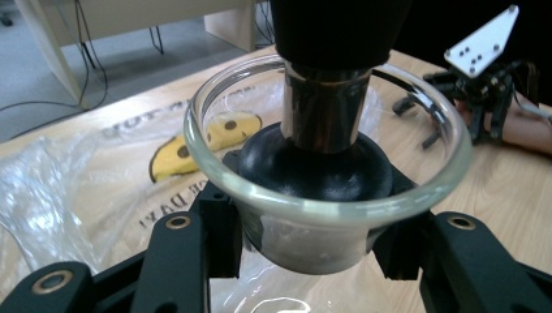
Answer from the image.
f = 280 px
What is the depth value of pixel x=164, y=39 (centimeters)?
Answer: 205.3
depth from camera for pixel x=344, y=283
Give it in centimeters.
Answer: 25.3
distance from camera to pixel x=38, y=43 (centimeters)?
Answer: 155.0
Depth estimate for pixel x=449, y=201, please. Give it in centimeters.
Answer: 32.8
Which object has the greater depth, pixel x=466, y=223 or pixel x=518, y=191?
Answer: pixel x=518, y=191
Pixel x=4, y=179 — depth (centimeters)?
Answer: 17.6
